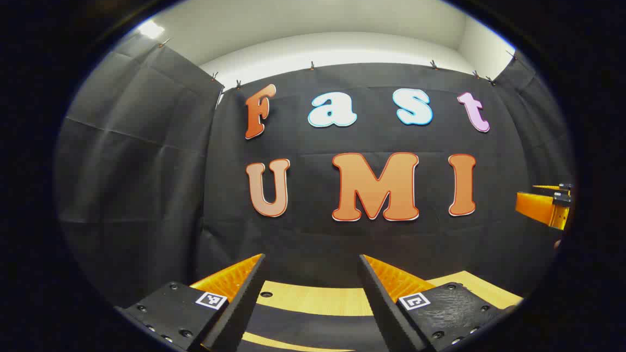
3D dist the pale wooden counter at column 313, row 299 to the point at column 433, row 110: 1.149 m.
the pale wooden counter at column 313, row 299 range from camera: 0.585 m.
the point at column 319, row 299 range from camera: 0.587 m.
the point at column 227, row 85 depth estimate: 1.039 m.
Euclidean distance the point at column 345, row 247 to the point at column 319, row 299: 0.309 m.
the point at column 428, row 78 depth value: 0.663 m.
nearest pick (the point at column 329, row 119, the point at column 390, row 246): The point at column 390, row 246.
lens-to-point at column 345, row 247 distance: 0.683 m.
